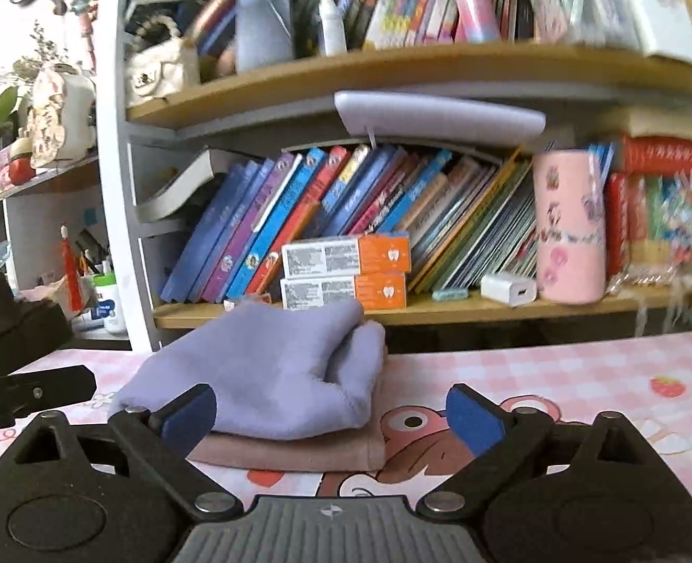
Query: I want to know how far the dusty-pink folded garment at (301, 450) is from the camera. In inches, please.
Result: ~8.5 in
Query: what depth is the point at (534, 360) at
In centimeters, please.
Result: ~34.4 cm
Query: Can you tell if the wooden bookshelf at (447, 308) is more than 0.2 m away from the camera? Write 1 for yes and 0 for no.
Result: 1
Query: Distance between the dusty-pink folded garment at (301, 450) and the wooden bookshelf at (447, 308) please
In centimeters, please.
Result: ~25.4 cm
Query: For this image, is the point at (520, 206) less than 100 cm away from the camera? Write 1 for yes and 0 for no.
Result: 1
